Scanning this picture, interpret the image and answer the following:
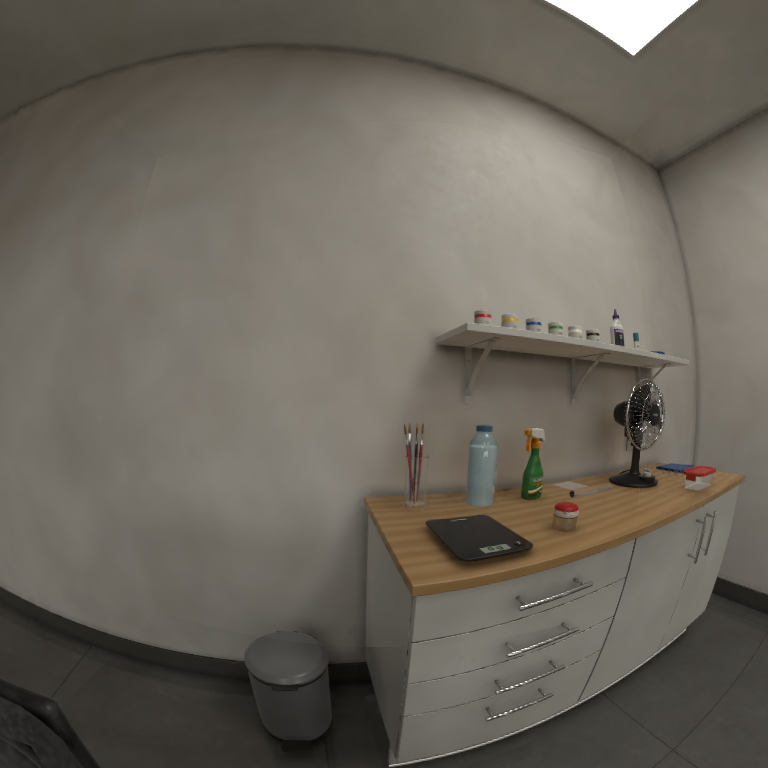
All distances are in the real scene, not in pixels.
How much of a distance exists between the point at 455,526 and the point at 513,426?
540mm

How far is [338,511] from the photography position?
98.3 centimetres

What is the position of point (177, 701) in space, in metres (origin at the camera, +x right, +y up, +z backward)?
(-0.737, -1.133, -0.638)

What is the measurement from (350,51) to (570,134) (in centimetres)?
124.8

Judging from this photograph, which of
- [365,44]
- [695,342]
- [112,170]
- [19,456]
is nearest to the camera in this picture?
[19,456]

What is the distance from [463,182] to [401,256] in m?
0.448

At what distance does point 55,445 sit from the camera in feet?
2.536

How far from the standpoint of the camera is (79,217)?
0.803 m

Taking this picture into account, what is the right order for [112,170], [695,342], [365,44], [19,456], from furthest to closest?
1. [695,342]
2. [365,44]
3. [112,170]
4. [19,456]

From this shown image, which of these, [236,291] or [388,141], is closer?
[236,291]

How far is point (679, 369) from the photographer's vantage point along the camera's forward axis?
54.37 inches

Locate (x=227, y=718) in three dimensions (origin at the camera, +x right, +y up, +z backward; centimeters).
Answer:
(-53.3, -114.0, -63.8)

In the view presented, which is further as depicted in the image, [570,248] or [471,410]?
[570,248]

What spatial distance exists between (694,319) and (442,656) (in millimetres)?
2251

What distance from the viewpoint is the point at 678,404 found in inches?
53.89

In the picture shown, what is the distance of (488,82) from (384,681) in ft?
8.296

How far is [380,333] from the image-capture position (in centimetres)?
103.1

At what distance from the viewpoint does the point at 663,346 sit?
1.347 metres

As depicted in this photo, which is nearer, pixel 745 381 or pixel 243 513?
pixel 243 513

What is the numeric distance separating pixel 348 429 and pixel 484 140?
1.338m

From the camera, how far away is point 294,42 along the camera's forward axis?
96.9cm

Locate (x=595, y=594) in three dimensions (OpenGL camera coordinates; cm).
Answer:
(51.7, -51.4, -59.1)

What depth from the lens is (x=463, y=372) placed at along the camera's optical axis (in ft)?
3.554
